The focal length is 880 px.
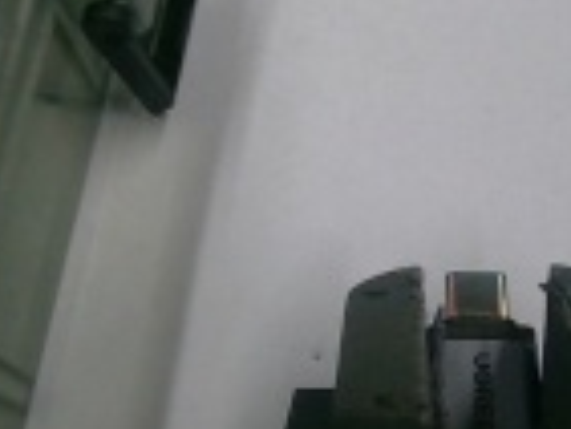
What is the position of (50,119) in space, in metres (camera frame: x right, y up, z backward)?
(-0.030, 0.012, -0.122)

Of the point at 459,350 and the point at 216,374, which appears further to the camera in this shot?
the point at 216,374

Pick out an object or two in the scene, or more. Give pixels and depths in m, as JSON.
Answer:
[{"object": "small black adapter", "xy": [479, 390], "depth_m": 0.091}]

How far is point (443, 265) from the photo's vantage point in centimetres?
13.4

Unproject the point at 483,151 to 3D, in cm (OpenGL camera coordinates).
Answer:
(3.2, 1.0, -14.1)

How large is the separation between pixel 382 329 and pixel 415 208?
53mm

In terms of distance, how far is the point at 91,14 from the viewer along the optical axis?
0.121 metres

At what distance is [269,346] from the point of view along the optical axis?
0.433 ft

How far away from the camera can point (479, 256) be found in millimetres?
134

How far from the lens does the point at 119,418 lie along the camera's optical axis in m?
0.130

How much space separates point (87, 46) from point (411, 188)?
0.052m

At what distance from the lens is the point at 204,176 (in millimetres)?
143

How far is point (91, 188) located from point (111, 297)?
0.018 meters

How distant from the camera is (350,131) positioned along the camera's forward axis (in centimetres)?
14.4

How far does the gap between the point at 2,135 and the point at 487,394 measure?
0.206 feet

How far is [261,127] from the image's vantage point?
146 mm

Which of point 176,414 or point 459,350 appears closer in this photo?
point 459,350
